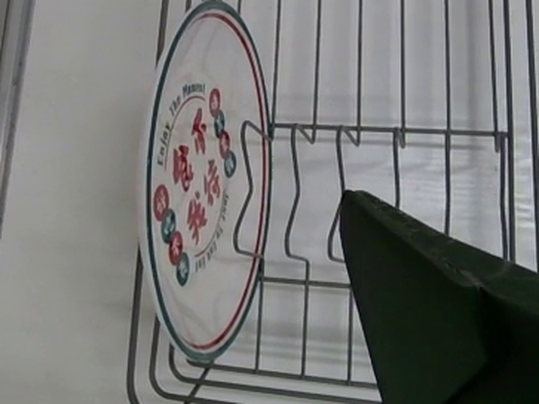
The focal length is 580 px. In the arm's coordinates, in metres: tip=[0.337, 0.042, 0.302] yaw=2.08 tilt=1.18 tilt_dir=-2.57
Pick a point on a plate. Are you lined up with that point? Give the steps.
Plate: pixel (205, 147)
Going straight down, the gripper lands at: (237, 270)
Error right in the image ≈ -0.011 m
Error up in the image ≈ 0.065 m
Image right, in the arm's axes = (cos(yaw), sin(yaw)) = (cos(2.08), sin(2.08)) = (-0.487, 0.873)
Image up, in the arm's axes = (-sin(yaw), cos(yaw)) = (-0.873, -0.487)
Move = error right * image right + error up * image up = -0.011 * (-0.487, 0.873) + 0.065 * (-0.873, -0.487) = (-0.051, -0.041) m
New position = tip + move = (0.337, 0.042) + (-0.051, -0.041) = (0.286, 0.001) m
Length of the move = sqrt((-0.051)^2 + (-0.041)^2) = 0.065 m
Lined up (within 0.02 m)? 0.065 >= 0.02, so no
